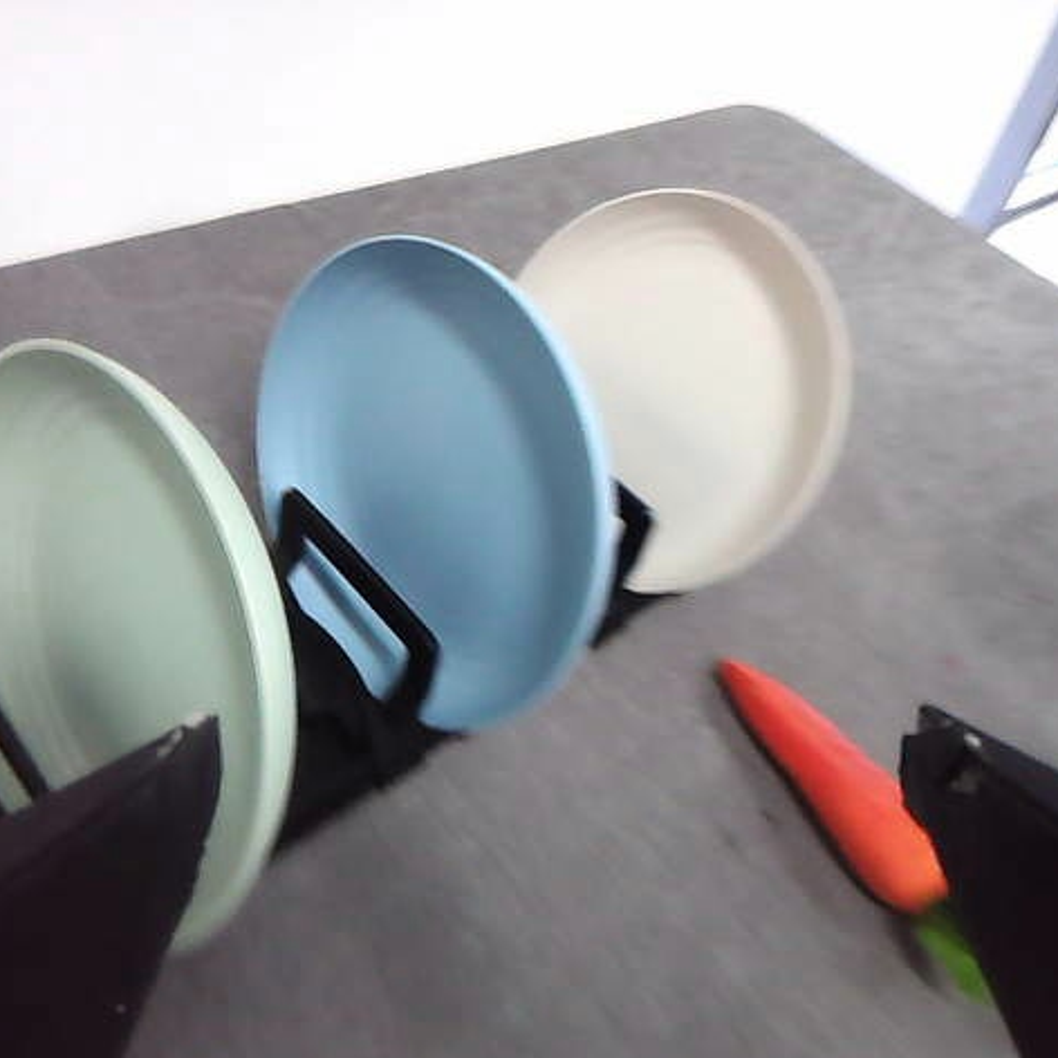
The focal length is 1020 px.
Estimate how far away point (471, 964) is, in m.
0.400
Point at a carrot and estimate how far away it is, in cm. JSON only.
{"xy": [852, 794], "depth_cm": 45.5}
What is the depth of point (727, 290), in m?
0.517
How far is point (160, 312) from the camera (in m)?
0.634
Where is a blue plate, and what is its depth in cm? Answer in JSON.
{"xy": [424, 409], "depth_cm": 43.5}
